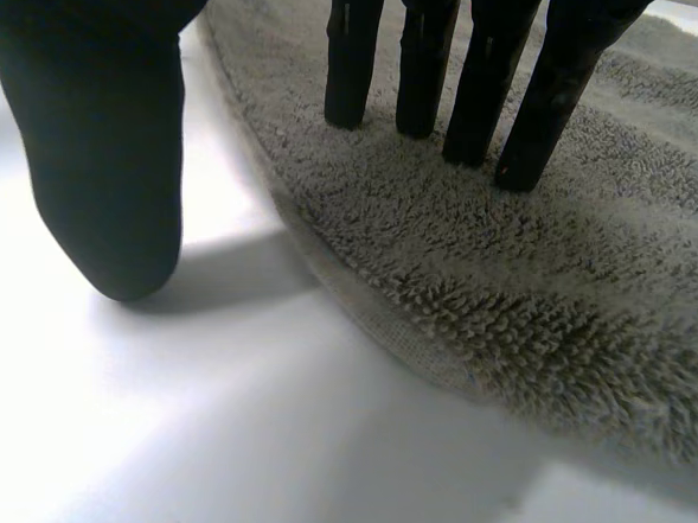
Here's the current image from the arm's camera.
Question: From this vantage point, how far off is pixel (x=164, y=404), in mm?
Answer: Looks like 157 mm.

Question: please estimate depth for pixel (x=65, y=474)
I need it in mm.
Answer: I'd say 143 mm.

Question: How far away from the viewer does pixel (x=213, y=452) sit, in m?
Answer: I'd estimate 0.148 m.

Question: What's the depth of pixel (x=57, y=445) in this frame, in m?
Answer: It's 0.148 m away.

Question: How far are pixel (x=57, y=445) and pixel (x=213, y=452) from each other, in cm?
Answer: ~5.0 cm

